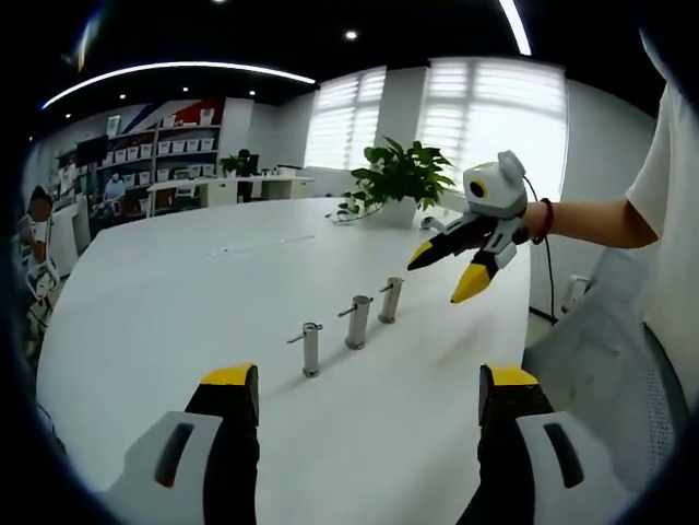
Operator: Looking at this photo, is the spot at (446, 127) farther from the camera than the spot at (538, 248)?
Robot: yep
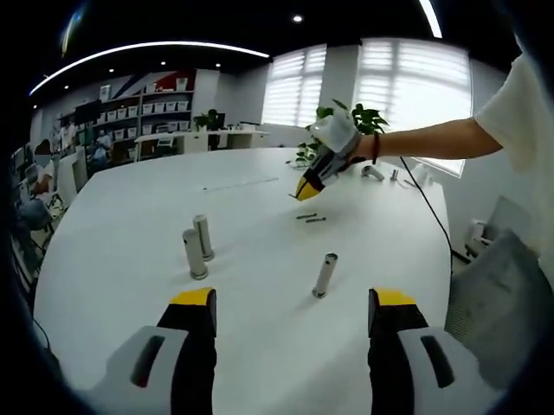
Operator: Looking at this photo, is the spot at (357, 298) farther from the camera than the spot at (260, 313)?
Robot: yep
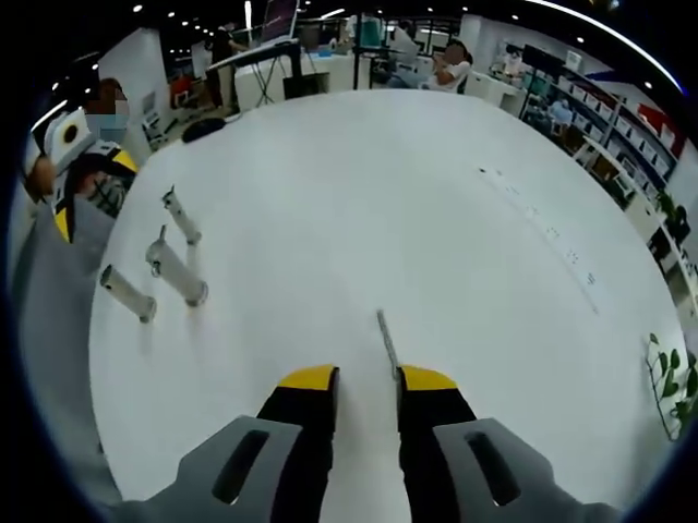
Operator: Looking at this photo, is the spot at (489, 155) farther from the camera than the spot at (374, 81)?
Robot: nope
